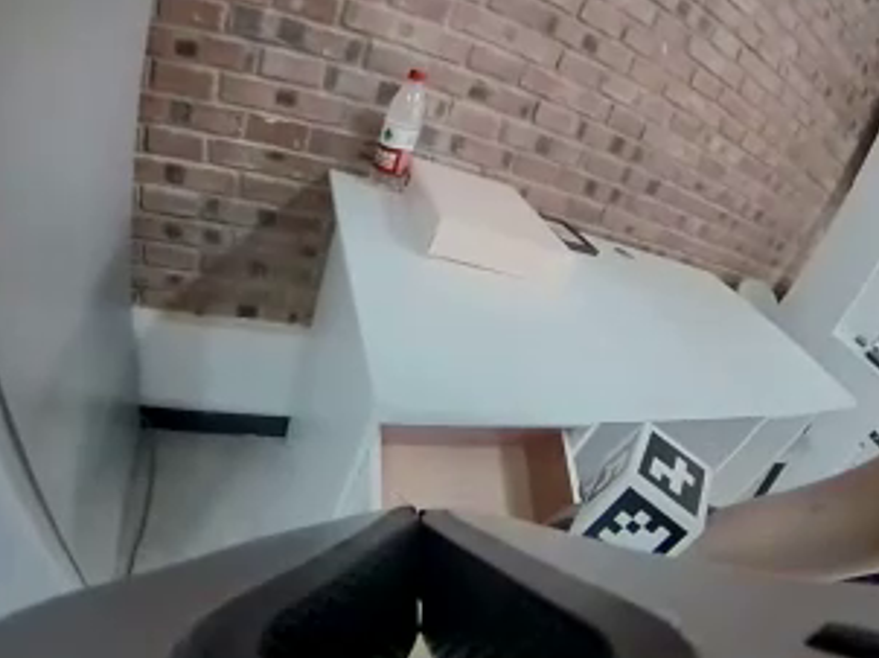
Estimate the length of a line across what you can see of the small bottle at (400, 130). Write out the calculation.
Actual span ≈ 20.0 cm
Edges: (389, 177), (416, 70)
Span in the image = √((416 - 389)² + (177 - 70)²) = 110 px
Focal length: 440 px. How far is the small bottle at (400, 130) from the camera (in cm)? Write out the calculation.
Depth = focal length · actual span / span in the image = 440 · 20.0 / 110 = 80.0 cm
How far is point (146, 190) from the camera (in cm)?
76.2
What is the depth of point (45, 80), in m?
0.302
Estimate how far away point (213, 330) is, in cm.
94.0
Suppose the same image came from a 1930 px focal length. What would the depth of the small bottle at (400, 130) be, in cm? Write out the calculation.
Depth = focal length · actual span / span in the image = 1930 · 20.0 / 110 = 350.9 cm
